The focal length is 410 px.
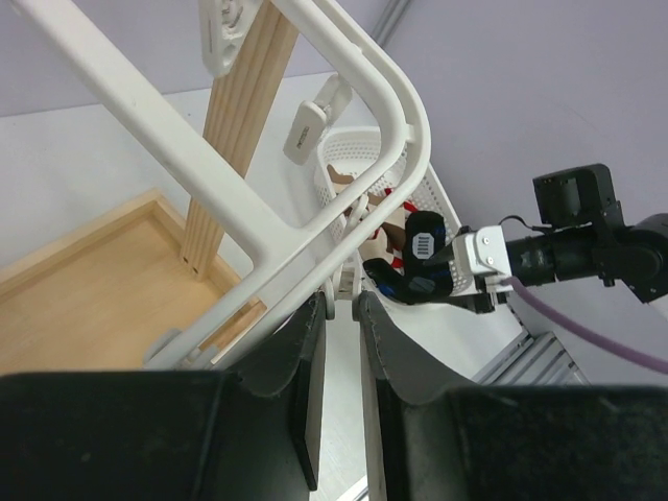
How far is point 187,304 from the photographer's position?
1.868 feet

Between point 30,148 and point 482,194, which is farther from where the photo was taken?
point 482,194

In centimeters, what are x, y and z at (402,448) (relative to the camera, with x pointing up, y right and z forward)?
(-2.6, 0.8, 5.4)

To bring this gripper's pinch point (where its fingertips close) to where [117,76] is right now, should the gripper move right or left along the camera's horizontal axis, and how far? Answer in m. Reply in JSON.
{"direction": "left", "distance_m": 0.068}

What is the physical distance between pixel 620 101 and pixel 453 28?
33.0 cm

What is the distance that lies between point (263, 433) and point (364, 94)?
0.148 metres

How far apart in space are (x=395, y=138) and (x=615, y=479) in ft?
0.478

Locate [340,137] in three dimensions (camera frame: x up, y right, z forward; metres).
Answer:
(0.209, 0.003, 0.749)

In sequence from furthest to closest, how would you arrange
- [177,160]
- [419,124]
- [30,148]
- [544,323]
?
1. [544,323]
2. [30,148]
3. [419,124]
4. [177,160]

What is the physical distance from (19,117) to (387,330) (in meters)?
0.721

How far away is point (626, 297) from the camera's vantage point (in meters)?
0.710

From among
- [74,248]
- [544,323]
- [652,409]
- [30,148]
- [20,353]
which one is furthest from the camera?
[544,323]

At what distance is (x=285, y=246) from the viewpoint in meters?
0.125

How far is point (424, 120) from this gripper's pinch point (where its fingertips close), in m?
0.082

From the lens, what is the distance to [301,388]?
0.244 feet

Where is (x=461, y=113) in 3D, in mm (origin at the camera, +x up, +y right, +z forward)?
(281, 249, 826)

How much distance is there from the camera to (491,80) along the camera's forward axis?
29.81 inches

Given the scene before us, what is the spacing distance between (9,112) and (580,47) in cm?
86.4

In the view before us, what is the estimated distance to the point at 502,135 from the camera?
776mm

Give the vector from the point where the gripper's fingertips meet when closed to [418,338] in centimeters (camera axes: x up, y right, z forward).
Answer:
(-13.3, 13.5, 55.8)

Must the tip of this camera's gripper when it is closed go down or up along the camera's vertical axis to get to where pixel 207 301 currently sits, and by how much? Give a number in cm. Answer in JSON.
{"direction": "down", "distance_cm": 5.2}

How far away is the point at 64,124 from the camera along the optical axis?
617mm

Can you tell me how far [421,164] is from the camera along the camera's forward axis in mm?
157

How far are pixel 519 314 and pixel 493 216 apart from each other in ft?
0.704

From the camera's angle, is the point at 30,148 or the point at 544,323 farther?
the point at 544,323

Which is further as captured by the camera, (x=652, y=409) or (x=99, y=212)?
(x=99, y=212)

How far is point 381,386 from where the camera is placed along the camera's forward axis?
0.068 meters
